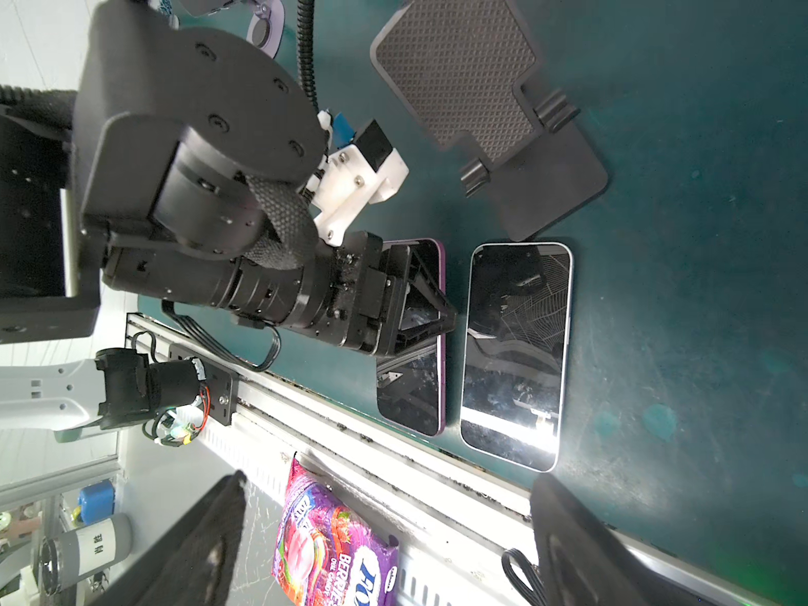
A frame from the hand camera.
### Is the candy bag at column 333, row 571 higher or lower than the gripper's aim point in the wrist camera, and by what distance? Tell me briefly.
27.5 cm down relative to the gripper axis.

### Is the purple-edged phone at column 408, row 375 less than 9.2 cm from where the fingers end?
nope

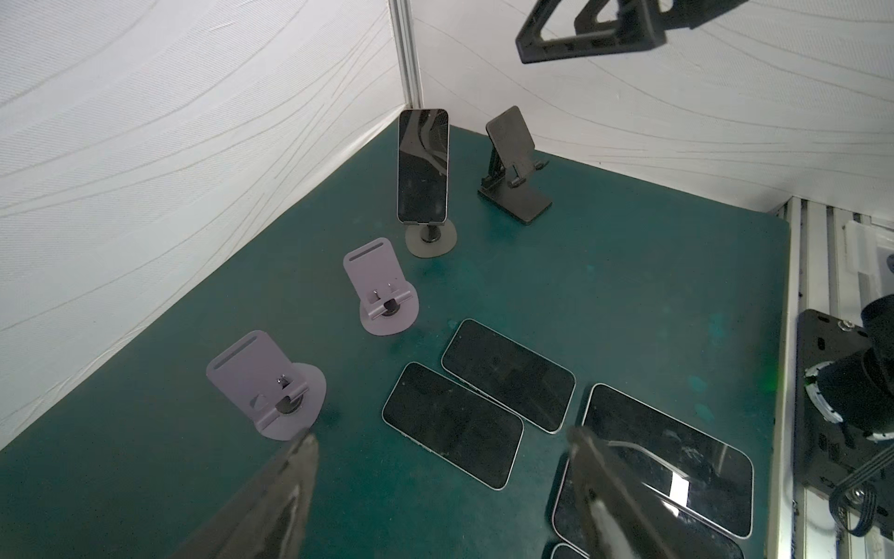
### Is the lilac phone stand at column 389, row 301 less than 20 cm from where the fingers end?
nope

